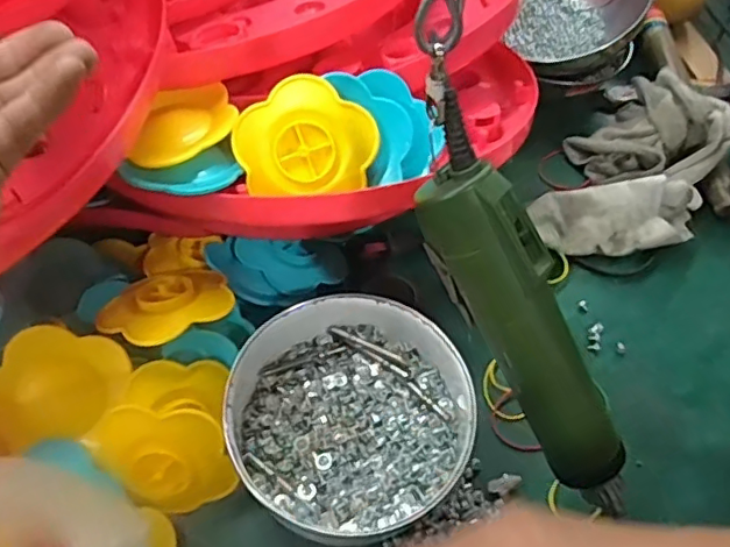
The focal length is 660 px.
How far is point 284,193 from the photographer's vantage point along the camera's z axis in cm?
37.3

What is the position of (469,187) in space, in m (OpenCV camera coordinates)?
(0.048, -0.039, 0.297)

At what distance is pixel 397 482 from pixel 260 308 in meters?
0.143

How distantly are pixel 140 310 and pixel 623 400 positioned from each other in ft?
1.049

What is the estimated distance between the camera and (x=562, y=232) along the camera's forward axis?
49.7 centimetres

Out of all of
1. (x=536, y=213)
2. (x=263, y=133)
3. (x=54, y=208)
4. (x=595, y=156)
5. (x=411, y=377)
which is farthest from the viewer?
(x=595, y=156)

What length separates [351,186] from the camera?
1.231ft

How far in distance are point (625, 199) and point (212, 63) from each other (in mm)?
319

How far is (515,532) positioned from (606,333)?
244 mm

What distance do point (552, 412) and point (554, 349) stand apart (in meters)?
0.033

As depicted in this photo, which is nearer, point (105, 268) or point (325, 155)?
point (325, 155)

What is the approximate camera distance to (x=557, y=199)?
496 mm

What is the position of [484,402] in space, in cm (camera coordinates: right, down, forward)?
(8.0, 8.6, 43.5)

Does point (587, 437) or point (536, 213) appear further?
point (536, 213)

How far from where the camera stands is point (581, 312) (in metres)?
0.480

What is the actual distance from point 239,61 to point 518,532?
1.008 ft

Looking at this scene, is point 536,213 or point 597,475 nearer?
point 597,475

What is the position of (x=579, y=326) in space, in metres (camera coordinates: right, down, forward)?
(0.157, 0.039, 0.478)

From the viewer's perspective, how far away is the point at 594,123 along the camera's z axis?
58.4 cm

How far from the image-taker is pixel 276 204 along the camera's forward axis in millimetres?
381

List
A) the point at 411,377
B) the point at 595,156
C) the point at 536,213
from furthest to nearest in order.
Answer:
the point at 595,156
the point at 536,213
the point at 411,377

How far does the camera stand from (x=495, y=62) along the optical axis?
1.724 feet

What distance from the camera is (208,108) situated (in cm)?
39.7
